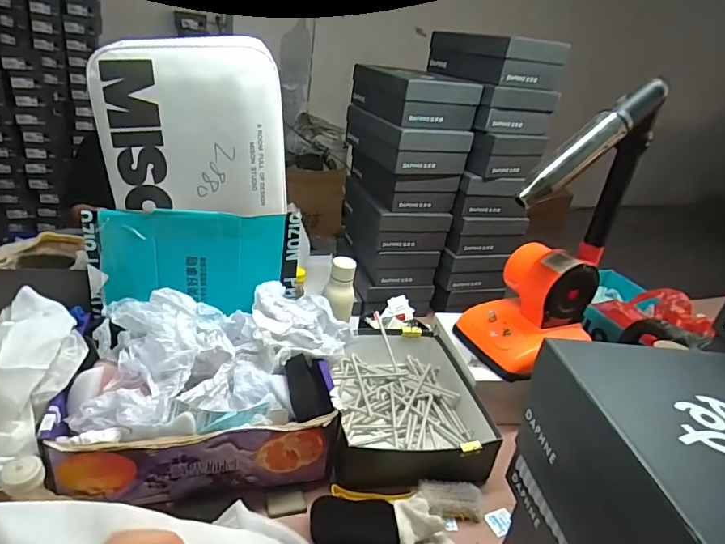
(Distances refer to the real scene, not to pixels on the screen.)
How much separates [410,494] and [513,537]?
0.147 meters

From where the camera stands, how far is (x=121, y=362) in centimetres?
66.0

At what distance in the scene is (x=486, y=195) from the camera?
109.6cm

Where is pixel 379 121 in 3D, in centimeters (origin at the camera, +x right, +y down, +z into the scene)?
(3.3, -33.1, 105.6)

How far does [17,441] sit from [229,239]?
0.412 m

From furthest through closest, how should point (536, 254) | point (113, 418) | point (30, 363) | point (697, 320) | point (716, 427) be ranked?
point (697, 320)
point (536, 254)
point (113, 418)
point (30, 363)
point (716, 427)

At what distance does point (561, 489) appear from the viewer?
52.2cm

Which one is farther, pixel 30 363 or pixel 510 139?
pixel 510 139

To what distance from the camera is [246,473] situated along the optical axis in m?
0.683

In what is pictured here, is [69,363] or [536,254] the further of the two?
[536,254]

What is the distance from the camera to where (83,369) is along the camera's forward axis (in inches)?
25.62

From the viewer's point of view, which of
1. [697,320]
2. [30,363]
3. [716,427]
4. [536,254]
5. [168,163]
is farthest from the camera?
[697,320]

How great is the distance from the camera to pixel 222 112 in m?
0.714

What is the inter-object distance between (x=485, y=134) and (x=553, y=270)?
0.353m

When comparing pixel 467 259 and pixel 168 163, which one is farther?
pixel 467 259

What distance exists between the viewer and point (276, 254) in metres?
0.846

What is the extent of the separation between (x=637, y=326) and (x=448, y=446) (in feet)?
1.452

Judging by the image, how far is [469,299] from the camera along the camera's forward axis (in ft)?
3.905

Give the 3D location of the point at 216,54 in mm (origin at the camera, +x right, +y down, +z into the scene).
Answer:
(-214, -317, 677)

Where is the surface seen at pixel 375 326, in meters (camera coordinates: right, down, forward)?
(0.025, 0.121, 1.062)

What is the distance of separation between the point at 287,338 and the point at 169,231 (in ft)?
0.884

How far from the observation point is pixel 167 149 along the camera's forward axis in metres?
0.719

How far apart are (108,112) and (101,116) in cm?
1.5
